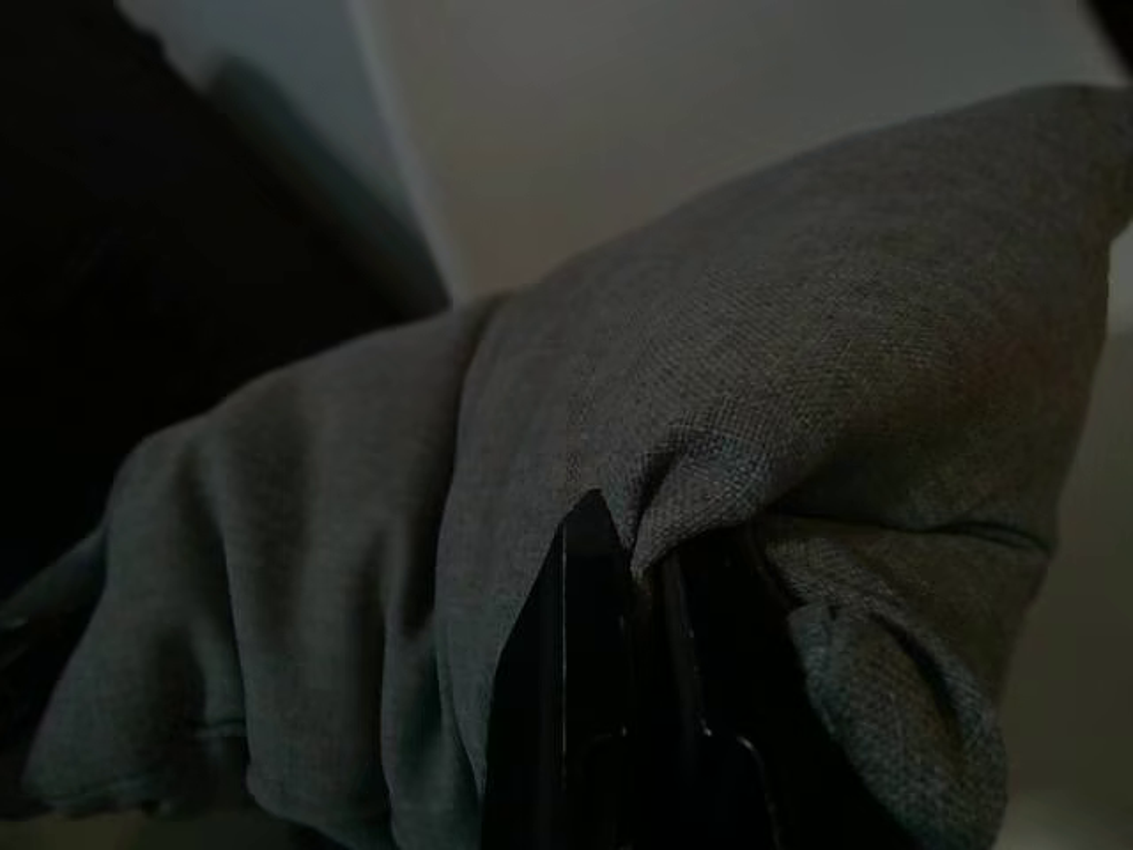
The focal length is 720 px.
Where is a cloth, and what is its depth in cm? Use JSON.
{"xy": [744, 409], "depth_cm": 8.6}
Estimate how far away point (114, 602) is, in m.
0.157
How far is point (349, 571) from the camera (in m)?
0.146
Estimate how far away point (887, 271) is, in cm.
10.5
